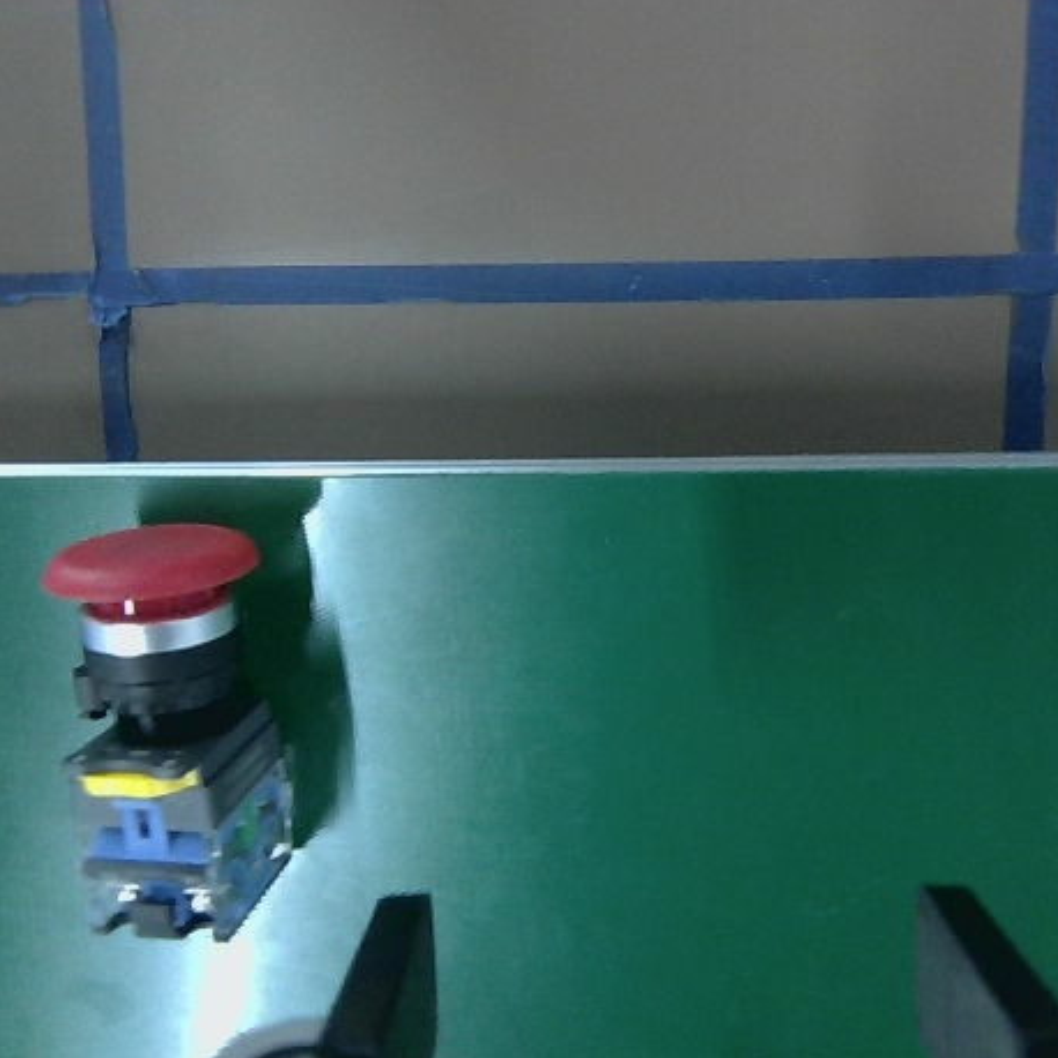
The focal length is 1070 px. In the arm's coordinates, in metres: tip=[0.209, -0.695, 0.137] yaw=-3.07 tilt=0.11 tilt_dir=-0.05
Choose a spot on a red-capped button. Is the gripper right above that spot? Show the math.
Red-capped button: pixel (167, 564)
Where the gripper would land: (683, 785)
Error right in the picture ≈ -0.099 m
Error up in the picture ≈ 0.052 m
Picture right, in the arm's axes = (cos(yaw), sin(yaw)) = (cos(-3.07), sin(-3.07)) = (-0.997, -0.072)
Picture up, in the arm's axes = (-sin(yaw), cos(yaw)) = (0.072, -0.997)
Move = error right × picture right + error up × picture up = -0.099 × (-0.997, -0.072) + 0.052 × (0.072, -0.997) = (0.102, -0.045) m
Target = tip + move = (0.209, -0.695) + (0.102, -0.045) = (0.311, -0.740) m
Length of the move = √(0.102² + (-0.045)²) = 0.111 m
Lined up (within 0.02 m)? 0.111 ≥ 0.02, so no
